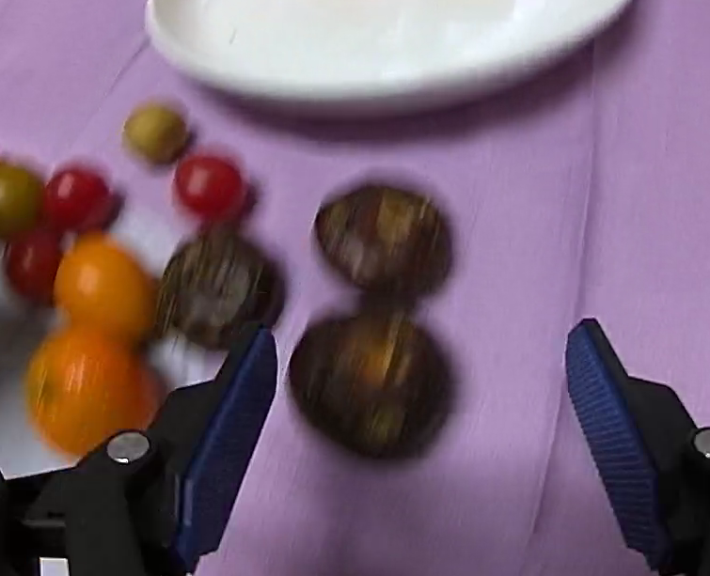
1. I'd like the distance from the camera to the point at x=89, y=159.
About 25.0 cm from the camera.
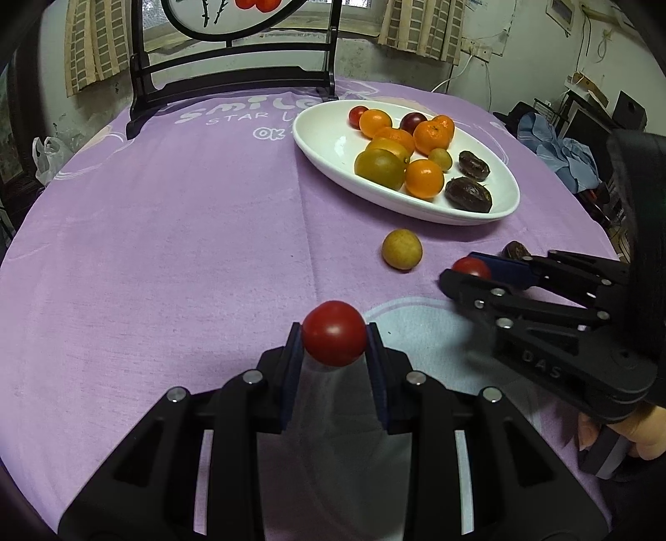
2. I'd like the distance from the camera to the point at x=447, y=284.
About 15.4 cm from the camera.
